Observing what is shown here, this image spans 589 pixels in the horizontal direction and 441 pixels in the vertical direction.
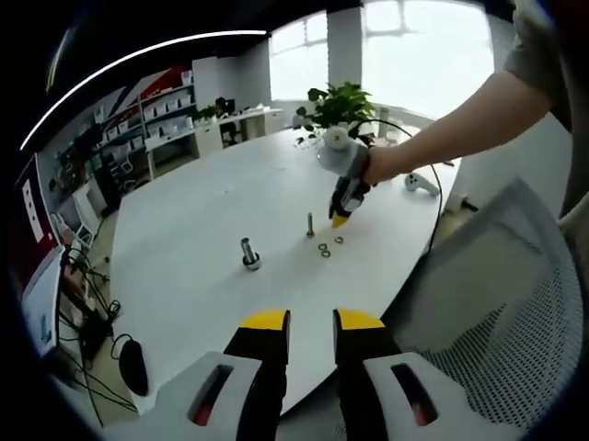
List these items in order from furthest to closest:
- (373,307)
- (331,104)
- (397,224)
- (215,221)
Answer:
(331,104)
(215,221)
(397,224)
(373,307)

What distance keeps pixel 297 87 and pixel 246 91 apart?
1997mm

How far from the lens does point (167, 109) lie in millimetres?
3458

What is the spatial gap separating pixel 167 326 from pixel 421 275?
1.623 ft

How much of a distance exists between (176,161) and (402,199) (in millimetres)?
4662

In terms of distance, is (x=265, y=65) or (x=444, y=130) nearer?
(x=444, y=130)

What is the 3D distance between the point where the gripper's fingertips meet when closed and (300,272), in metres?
0.23

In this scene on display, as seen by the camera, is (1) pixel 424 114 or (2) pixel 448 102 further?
(1) pixel 424 114

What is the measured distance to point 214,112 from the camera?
107.53 inches

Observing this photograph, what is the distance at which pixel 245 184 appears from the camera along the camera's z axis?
2.138ft

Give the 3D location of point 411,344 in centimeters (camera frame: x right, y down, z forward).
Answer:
(15.9, 18.5, 22.7)

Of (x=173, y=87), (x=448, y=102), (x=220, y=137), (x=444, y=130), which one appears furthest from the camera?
(x=173, y=87)

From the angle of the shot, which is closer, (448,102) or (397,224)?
(397,224)

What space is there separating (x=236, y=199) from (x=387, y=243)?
446 mm

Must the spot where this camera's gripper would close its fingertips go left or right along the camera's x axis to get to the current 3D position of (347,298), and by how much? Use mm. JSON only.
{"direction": "right", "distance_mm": 68}

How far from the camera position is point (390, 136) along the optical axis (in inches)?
45.82

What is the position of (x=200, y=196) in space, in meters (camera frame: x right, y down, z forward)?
(-0.385, -0.100, 0.615)

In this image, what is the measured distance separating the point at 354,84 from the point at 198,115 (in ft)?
10.36

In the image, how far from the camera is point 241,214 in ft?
1.67

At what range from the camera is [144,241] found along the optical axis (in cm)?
43.6

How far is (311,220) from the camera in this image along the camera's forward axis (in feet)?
1.36

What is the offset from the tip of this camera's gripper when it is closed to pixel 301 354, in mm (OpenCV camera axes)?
(-7, 136, 111)

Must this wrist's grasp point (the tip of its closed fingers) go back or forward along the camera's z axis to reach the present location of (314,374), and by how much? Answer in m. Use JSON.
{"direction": "forward", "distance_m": 0.086}

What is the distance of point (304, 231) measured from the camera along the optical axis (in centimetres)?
44.4

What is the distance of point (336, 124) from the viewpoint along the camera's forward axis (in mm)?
903

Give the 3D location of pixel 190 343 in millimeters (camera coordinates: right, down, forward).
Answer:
(-196, 198, 235)

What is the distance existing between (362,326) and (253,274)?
30.0cm
